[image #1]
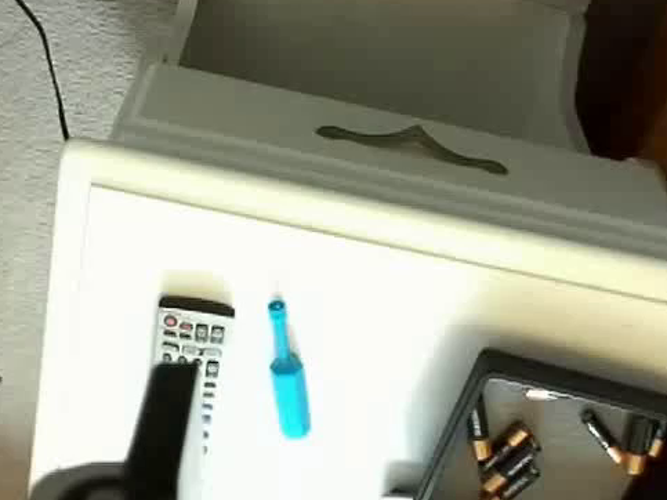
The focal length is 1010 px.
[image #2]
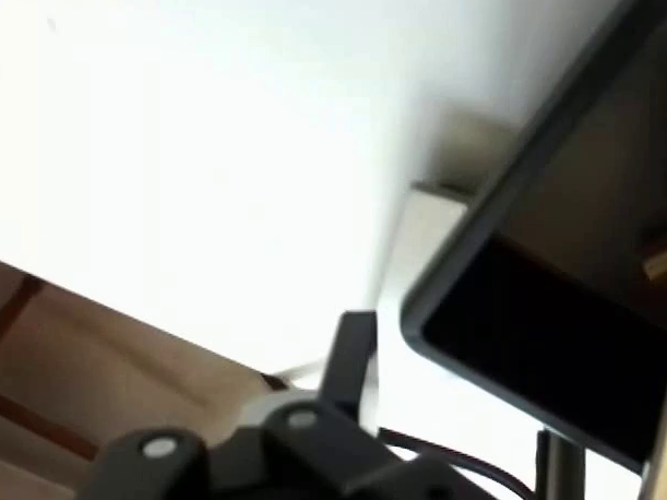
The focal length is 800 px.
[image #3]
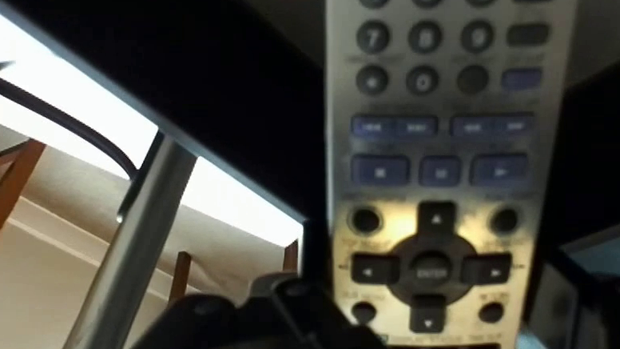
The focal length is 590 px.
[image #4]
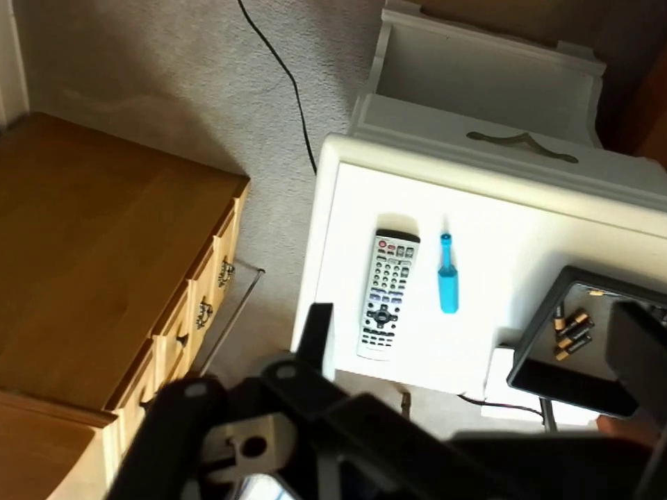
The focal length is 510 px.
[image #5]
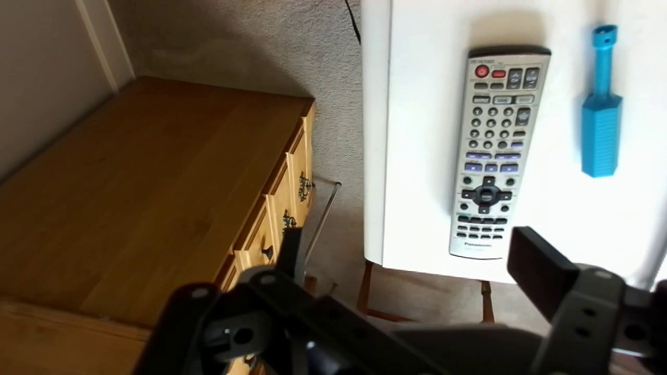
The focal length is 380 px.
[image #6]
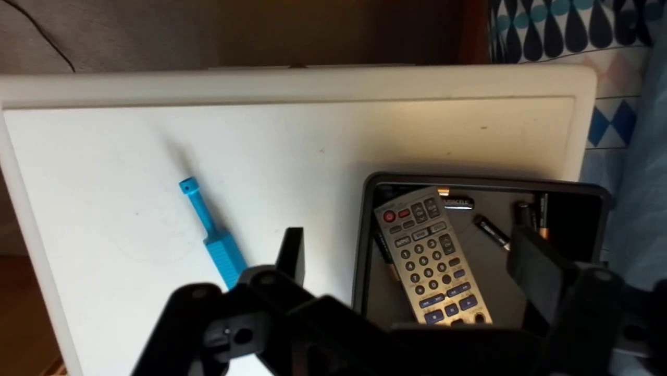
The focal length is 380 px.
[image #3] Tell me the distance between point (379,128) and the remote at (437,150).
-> 0.5 inches
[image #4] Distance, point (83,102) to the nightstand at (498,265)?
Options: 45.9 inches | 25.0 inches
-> 45.9 inches
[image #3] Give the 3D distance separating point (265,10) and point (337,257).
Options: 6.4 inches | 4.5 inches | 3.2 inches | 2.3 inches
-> 3.2 inches
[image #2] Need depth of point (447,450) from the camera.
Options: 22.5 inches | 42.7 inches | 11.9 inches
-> 11.9 inches
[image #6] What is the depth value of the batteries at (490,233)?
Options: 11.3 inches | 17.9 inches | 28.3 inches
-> 11.3 inches
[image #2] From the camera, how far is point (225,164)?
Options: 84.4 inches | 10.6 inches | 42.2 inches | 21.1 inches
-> 10.6 inches
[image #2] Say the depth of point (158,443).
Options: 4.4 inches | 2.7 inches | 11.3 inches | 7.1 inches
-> 4.4 inches
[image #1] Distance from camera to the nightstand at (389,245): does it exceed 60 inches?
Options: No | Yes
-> No
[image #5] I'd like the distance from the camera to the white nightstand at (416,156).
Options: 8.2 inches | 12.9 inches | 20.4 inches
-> 12.9 inches
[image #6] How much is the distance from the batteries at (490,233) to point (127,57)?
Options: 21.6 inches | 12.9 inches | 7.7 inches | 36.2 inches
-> 36.2 inches
